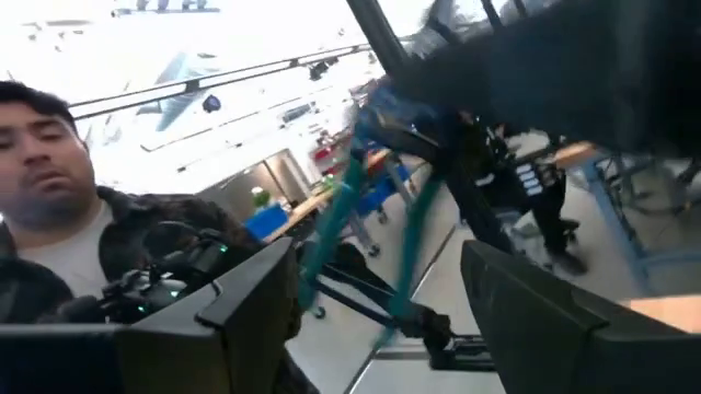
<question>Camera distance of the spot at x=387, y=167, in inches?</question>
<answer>201.4in</answer>
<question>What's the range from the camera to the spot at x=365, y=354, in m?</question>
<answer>2.606m</answer>
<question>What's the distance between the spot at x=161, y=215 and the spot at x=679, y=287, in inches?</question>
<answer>81.9in</answer>
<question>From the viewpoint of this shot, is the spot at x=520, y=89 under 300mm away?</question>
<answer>Yes</answer>
